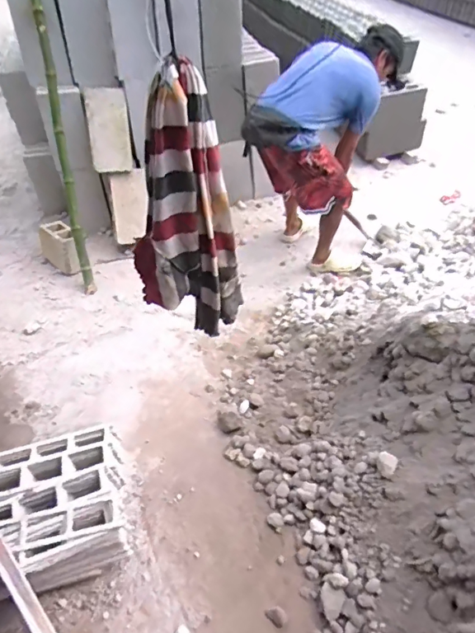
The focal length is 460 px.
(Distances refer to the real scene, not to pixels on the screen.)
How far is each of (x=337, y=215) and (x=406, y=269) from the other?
420mm

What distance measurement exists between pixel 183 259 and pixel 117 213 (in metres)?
2.26

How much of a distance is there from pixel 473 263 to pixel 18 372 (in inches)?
80.07

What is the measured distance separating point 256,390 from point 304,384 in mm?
190

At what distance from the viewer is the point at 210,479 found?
151.9 centimetres

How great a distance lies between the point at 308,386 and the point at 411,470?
1.847 feet

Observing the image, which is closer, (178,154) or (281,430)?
(178,154)

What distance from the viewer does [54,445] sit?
143.4 centimetres

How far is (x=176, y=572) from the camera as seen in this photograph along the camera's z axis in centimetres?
132.6

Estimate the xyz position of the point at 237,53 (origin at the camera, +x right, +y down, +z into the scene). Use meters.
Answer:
(-0.002, -1.380, 2.396)

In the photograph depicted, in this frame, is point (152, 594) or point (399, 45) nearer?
point (152, 594)

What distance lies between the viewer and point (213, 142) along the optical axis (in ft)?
2.19

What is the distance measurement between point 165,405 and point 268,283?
3.065 feet

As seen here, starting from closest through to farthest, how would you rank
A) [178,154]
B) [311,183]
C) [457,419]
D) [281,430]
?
[178,154], [457,419], [281,430], [311,183]

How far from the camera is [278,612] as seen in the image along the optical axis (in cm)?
122.7

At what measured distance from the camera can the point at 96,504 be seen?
1214 millimetres

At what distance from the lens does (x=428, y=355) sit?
1.27m

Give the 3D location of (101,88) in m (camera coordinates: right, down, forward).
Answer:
(-0.731, -1.229, 2.467)

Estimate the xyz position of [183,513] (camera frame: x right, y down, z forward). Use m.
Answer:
(-0.171, 0.624, 1.445)

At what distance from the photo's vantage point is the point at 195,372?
6.079ft

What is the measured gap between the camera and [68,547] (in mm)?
1149

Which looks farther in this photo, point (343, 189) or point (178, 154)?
point (343, 189)

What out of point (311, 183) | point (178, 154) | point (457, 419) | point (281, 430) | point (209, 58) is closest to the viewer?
point (178, 154)
